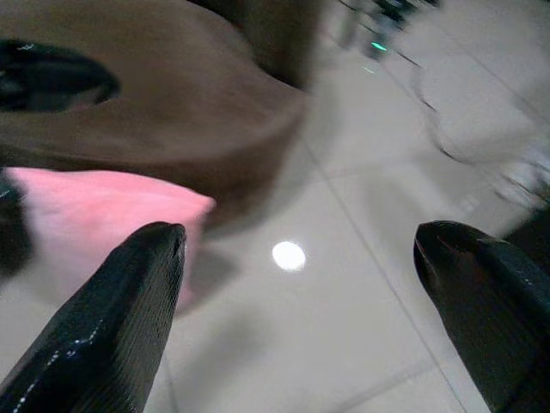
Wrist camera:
**Question:** Find the distance between the spot at pixel 363,238 and the camera. [meters] Tell me briefly.
**Answer:** Relative to the camera, the spot at pixel 363,238 sits at a depth of 0.959 meters.

**Question:** What distance is the spot at pixel 254,233 from the camera at in meters? Tell me briefly.
**Answer:** In camera coordinates, the spot at pixel 254,233 has a depth of 0.917 meters.

**Question:** Tell me how far into the scene the spot at pixel 295,263 sits, measured from the camera. [meters] Tell me briefly.
**Answer:** The spot at pixel 295,263 sits 0.885 meters from the camera.

